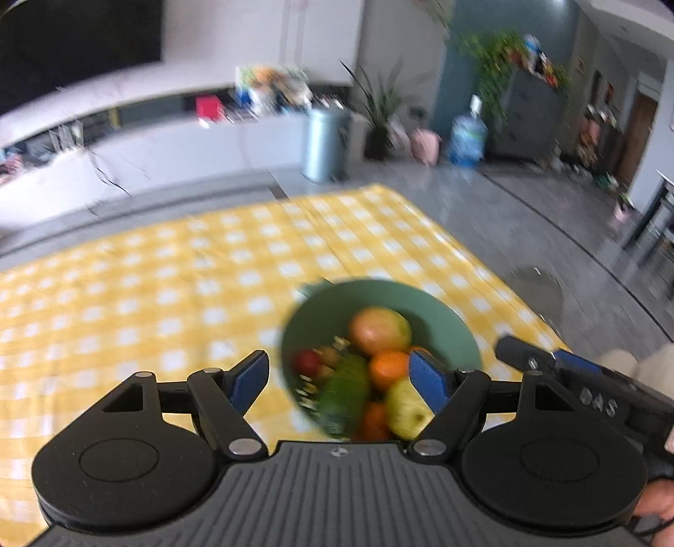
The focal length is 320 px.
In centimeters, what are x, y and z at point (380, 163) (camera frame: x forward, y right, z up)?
(198.5, 27.9, 78.9)

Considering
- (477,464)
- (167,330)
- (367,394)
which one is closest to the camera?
(477,464)

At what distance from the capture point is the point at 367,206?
0.628m

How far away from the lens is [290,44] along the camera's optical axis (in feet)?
4.759

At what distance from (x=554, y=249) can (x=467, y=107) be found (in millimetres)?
1529

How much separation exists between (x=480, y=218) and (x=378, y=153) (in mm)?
823

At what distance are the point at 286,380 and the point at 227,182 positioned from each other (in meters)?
1.533

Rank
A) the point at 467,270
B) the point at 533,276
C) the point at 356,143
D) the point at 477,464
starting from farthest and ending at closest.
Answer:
1. the point at 356,143
2. the point at 533,276
3. the point at 467,270
4. the point at 477,464

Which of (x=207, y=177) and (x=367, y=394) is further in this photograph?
(x=207, y=177)

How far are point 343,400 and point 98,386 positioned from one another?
29.0 centimetres

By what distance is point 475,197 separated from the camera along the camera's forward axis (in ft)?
5.861

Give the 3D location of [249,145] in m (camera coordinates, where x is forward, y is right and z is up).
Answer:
(1.557, -0.487, 0.739)

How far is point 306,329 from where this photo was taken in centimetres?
31.7

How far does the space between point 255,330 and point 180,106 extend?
5.654ft

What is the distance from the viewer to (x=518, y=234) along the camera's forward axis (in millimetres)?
1517

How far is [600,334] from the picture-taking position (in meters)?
0.996

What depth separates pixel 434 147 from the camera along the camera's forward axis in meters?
1.997

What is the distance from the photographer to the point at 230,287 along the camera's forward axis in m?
0.421

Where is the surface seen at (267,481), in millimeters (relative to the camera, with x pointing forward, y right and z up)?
(49, -13, -37)

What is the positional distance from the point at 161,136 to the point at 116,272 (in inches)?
49.60

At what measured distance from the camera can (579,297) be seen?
3.830ft

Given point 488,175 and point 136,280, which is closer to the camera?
point 136,280
